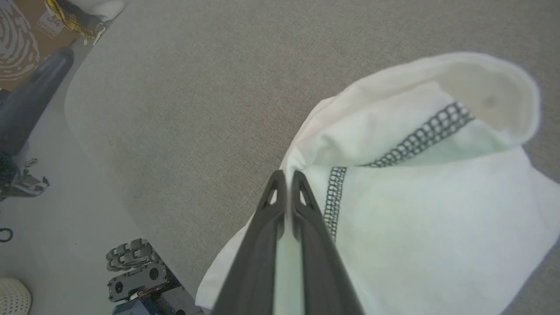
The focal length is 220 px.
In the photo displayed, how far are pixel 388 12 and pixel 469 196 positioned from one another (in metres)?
0.196

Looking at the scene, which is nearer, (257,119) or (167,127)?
(257,119)

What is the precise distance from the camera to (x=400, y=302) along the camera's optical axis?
146mm

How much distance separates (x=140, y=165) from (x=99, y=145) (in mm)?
102

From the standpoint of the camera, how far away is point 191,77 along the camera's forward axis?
0.900ft

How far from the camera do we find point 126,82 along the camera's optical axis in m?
0.322

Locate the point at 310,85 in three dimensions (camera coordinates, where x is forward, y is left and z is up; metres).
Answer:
(0.218, -0.031, 0.072)

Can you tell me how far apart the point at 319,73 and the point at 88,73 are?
1.368ft

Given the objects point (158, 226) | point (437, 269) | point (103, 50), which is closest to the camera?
point (437, 269)

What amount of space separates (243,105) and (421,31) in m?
0.193

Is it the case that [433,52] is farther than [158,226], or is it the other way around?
[158,226]

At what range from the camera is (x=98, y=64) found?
366 mm

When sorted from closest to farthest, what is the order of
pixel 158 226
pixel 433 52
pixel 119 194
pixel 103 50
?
pixel 433 52, pixel 158 226, pixel 119 194, pixel 103 50

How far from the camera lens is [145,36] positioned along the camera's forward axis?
1.108ft

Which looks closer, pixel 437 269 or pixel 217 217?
pixel 437 269

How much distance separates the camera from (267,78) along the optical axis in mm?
236

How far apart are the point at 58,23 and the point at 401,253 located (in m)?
1.740

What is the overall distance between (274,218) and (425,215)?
131 mm

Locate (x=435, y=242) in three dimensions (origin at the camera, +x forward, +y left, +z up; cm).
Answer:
(14.7, -10.8, -6.0)

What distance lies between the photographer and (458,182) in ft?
0.491

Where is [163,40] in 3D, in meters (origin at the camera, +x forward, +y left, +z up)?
(0.318, 0.175, 0.176)

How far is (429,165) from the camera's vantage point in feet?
0.505

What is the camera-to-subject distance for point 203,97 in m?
0.258
